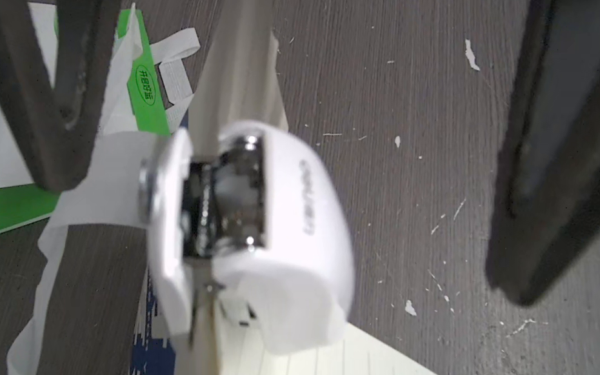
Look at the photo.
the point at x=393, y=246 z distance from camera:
376 millimeters
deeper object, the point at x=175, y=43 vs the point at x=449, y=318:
the point at x=175, y=43
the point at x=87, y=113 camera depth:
93 millimeters
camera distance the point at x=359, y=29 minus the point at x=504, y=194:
374 millimeters
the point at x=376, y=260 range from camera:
371 millimeters
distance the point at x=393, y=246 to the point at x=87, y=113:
313 millimeters
